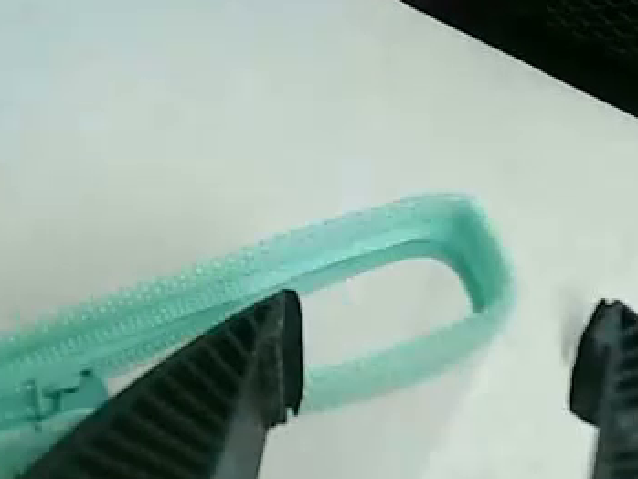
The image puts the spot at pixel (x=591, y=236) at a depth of 0.433m.
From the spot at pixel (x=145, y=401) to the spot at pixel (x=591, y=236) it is 0.367m.
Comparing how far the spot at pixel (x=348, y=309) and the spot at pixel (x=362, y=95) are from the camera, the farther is the spot at pixel (x=362, y=95).
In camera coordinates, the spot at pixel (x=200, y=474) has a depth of 0.095m.
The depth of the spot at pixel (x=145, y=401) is 0.106m.
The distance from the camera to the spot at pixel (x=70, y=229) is 0.418m.
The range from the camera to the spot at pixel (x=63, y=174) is 0.437m.
